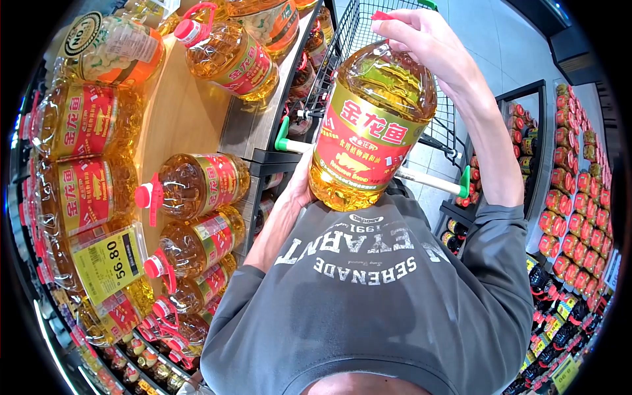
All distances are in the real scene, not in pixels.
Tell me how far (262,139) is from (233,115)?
0.14m

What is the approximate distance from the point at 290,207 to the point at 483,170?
1.151 ft

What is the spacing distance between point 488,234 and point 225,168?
0.56m

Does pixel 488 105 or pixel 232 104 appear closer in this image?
pixel 488 105

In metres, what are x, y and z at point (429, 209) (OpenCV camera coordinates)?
(0.827, 0.050, 1.335)

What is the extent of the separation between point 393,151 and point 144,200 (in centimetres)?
42.6

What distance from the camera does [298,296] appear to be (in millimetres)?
196

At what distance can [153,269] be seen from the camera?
1.004 feet

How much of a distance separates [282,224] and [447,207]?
4.268 ft

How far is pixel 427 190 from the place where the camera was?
1.33 metres

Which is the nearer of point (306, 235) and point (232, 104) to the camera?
point (306, 235)

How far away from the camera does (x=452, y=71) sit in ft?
0.36

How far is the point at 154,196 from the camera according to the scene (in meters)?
0.26

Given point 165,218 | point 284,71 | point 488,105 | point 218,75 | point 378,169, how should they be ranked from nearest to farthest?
point 488,105 < point 378,169 < point 218,75 < point 165,218 < point 284,71

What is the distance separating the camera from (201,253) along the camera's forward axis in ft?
1.36

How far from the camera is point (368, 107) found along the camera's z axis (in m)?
0.22

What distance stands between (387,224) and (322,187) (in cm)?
13.9

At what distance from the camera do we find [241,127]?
1.878 feet

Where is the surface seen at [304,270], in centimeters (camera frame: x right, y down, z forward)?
(-1.5, 8.1, 23.2)

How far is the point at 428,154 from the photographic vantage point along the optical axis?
1265 millimetres

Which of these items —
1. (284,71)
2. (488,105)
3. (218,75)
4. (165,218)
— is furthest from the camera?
(284,71)

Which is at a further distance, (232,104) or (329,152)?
(232,104)

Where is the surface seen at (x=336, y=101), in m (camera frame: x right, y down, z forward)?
(0.026, -0.139, 0.251)
